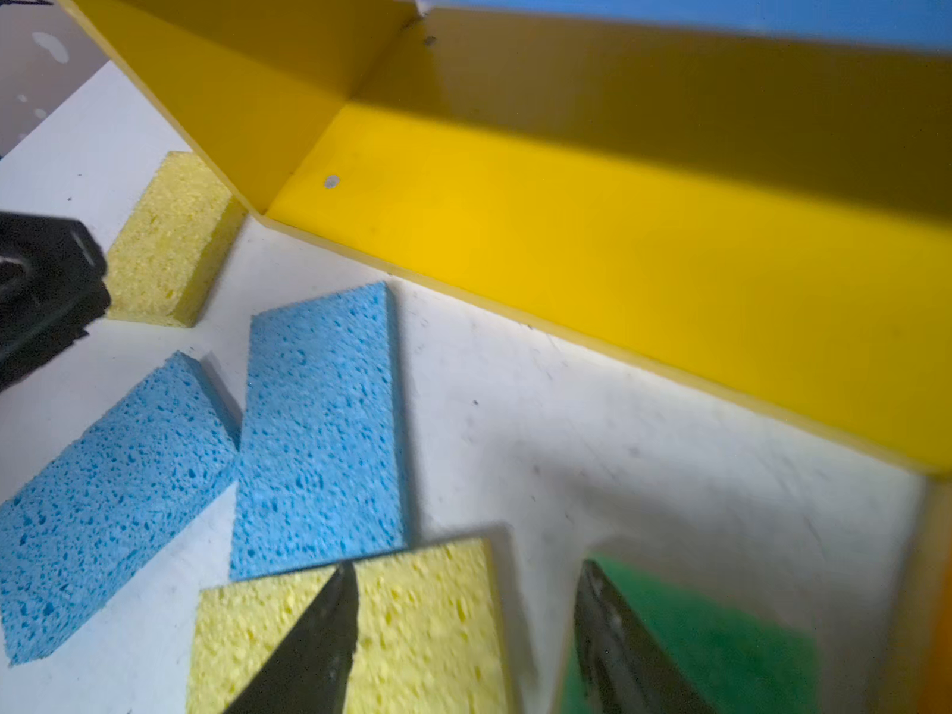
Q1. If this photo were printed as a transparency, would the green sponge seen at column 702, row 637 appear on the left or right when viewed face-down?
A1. left

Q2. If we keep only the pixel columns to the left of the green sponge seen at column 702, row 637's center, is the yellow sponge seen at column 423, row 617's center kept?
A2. yes

